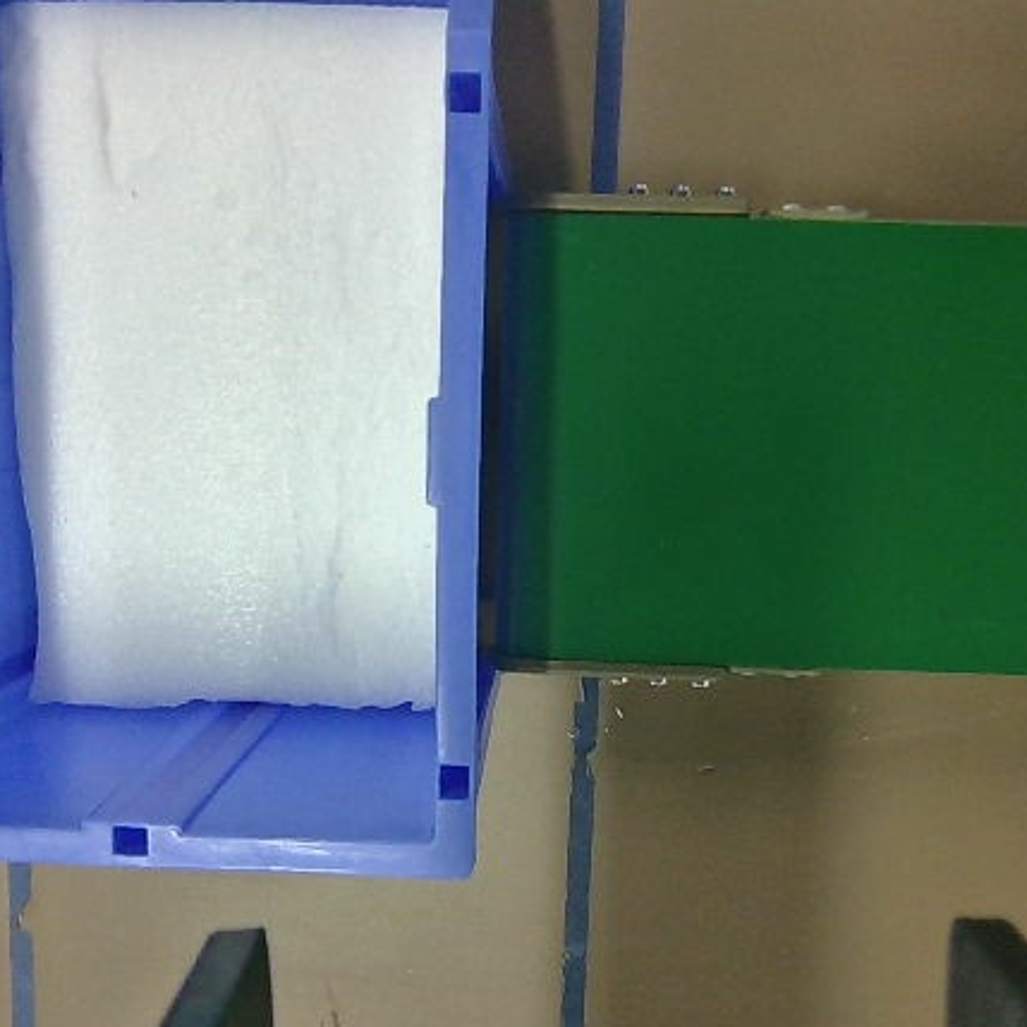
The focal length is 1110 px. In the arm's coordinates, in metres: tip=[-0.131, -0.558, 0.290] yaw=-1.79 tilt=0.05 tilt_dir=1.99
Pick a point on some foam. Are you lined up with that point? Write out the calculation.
Foam: pixel (219, 336)
Where the gripper would land: (576, 637)
Error right in the picture ≈ -0.130 m
Error up in the picture ≈ 0.103 m
Picture right, in the arm's axes = (cos(yaw), sin(yaw)) = (cos(-1.79), sin(-1.79)) = (-0.217, -0.976)
Picture up, in the arm's axes = (-sin(yaw), cos(yaw)) = (0.976, -0.217)
Move = error right * picture right + error up * picture up = -0.130 * (-0.217, -0.976) + 0.103 * (0.976, -0.217) = (0.129, 0.105) m
New position = tip + move = (-0.131, -0.558) + (0.129, 0.105) = (-0.002, -0.453) m
Distance to move = sqrt(0.129^2 + 0.105^2) = 0.166 m
Lined up (within 0.02 m)? 0.166 >= 0.02, so no
